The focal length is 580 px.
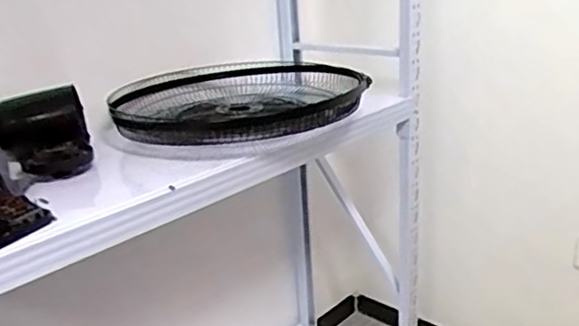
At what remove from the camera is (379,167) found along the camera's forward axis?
1.695m

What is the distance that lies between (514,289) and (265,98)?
101.7 cm

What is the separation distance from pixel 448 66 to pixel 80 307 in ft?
3.942

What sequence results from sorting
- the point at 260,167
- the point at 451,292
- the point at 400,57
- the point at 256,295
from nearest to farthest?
1. the point at 260,167
2. the point at 400,57
3. the point at 256,295
4. the point at 451,292

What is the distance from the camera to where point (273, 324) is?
171.8 centimetres

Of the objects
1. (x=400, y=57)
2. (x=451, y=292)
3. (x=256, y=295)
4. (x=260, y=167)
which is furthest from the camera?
(x=451, y=292)

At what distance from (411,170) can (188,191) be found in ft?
2.089

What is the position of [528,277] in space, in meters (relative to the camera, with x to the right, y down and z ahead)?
(0.742, 0.355, 1.788)

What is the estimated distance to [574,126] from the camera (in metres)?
1.682

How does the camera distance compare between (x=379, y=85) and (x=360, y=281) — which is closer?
(x=379, y=85)

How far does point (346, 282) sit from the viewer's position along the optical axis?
6.684 feet

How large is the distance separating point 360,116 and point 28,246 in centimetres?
67.8

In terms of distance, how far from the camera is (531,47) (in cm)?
163.4

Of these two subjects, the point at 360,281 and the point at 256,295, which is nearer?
the point at 256,295

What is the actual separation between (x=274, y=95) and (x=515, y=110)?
2.632 ft

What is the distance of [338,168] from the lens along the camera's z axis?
167.6cm

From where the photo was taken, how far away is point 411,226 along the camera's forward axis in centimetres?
139.7

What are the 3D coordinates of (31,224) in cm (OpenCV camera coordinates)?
(-33.2, 7.9, 74.2)

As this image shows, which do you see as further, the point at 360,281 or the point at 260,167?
the point at 360,281

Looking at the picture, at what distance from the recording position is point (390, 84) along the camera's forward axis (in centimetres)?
136.6

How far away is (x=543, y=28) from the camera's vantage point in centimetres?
159.2

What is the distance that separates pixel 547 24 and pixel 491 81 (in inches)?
8.56

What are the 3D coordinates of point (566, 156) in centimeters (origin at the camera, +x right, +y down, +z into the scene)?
(82.2, -2.0, 171.4)
